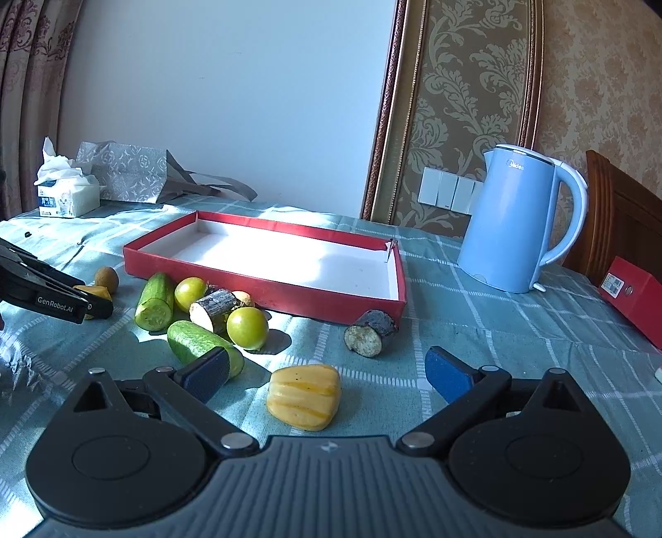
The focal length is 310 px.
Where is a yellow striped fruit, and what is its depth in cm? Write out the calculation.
Location: (304, 395)
Edge pixels: (268, 388), (339, 401)
Size in the image = sqrt((339 - 268)^2 + (401 - 388)^2) = 72 px
Physical size: about 4.6 cm
Distance = focal length * physical size / size in the image = 310 * 4.6 / 72 = 19.8 cm
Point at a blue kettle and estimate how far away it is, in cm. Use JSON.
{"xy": [504, 253], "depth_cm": 43.4}
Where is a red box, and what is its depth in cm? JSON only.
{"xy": [318, 273], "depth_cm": 38.9}
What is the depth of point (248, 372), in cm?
22.1
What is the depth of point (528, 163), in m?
0.38
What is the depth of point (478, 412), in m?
0.07
